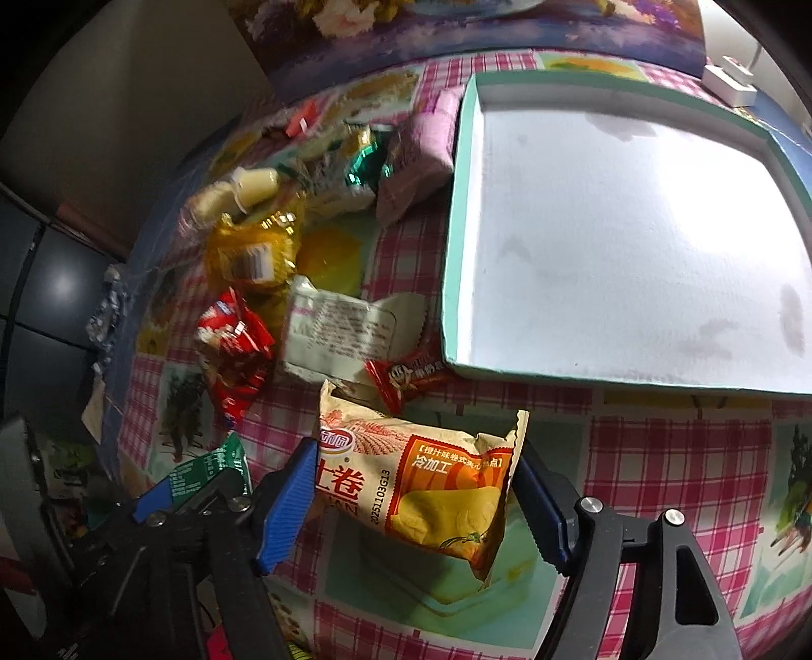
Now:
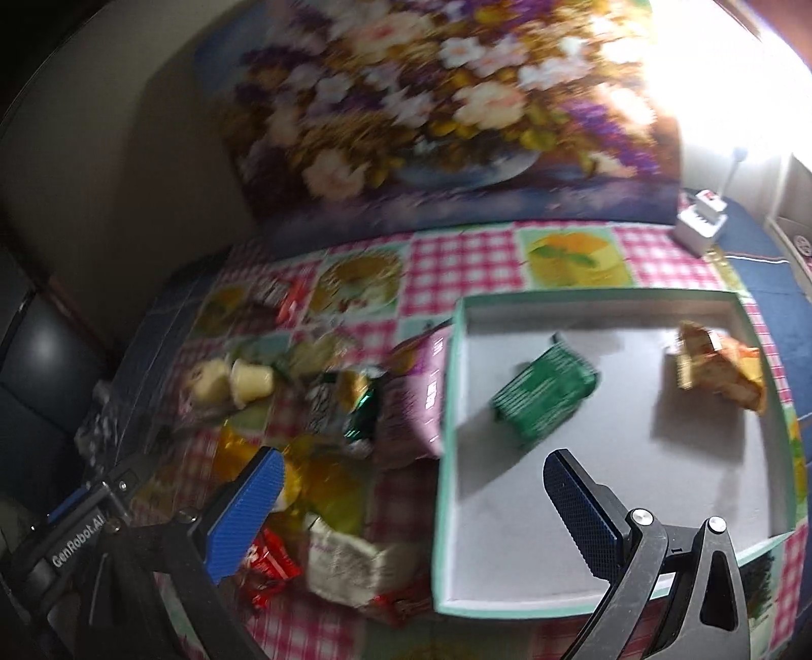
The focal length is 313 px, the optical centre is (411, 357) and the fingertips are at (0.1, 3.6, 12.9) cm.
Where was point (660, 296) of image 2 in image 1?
[689, 104]
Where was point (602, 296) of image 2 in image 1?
[627, 88]
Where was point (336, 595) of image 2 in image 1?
[316, 372]
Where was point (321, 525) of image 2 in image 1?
[307, 285]
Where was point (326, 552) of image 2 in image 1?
[310, 315]
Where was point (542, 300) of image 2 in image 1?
[561, 82]
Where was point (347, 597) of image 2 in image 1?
[330, 373]
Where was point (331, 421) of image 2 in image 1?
[332, 177]
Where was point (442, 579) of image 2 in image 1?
[455, 319]
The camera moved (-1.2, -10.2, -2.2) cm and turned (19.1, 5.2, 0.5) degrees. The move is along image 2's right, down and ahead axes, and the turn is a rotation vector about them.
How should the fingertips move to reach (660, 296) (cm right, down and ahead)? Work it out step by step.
Same point in image 1: (689, 104)
Lens distortion: too large to triangulate
Estimated depth ≈ 20.6 cm
Right of the camera ≈ 21.8 cm
Down from the camera ≈ -5.4 cm
Offset = (right, down, depth) - fingertips = (21.8, -5.4, 20.6) - (0.1, 3.6, 12.9) = (21.7, -9.0, 7.7) cm
Would the fingertips close on that exact spot? no
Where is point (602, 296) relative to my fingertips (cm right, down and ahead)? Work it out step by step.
Same point in image 1: (627, 88)
Lens distortion: too large to triangulate
Estimated depth ≈ 22.5 cm
Right of the camera ≈ 16.2 cm
Down from the camera ≈ -5.2 cm
Offset = (right, down, depth) - fingertips = (16.2, -5.2, 22.5) - (0.1, 3.6, 12.9) = (16.1, -8.8, 9.6) cm
Would the fingertips close on that exact spot? no
